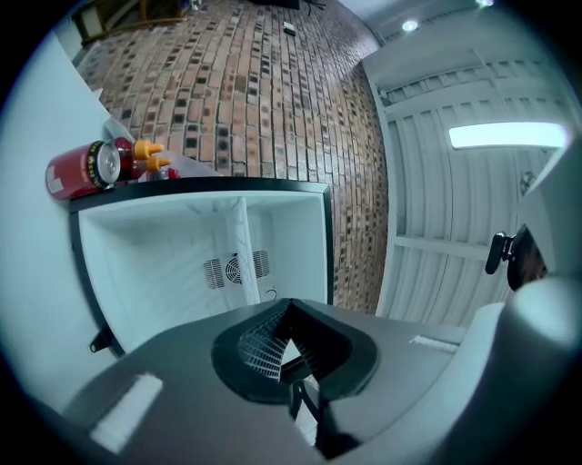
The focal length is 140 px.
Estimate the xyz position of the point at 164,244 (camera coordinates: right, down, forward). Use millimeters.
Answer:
(-324, 33, 276)

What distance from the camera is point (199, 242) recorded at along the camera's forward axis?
32.7 centimetres

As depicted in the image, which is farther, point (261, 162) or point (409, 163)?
point (409, 163)

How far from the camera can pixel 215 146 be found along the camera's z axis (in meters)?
0.433

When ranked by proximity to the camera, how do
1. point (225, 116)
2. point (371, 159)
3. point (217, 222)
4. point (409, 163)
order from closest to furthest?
point (217, 222) < point (225, 116) < point (371, 159) < point (409, 163)

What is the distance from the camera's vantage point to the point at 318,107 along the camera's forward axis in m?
0.656

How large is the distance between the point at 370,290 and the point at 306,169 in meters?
1.251

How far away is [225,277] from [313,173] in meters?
0.622

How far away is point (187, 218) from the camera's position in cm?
30.3

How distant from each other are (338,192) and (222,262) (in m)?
0.724

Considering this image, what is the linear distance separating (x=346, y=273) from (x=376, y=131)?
53.79 inches

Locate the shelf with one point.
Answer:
(238, 238)

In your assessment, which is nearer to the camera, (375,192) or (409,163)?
(375,192)

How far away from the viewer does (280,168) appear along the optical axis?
58.1cm

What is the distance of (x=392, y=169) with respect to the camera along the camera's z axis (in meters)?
1.233

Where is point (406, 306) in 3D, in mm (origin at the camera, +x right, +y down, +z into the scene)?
(1628, 1053, 1446)

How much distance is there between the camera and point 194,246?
0.320 m

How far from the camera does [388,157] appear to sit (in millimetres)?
1179
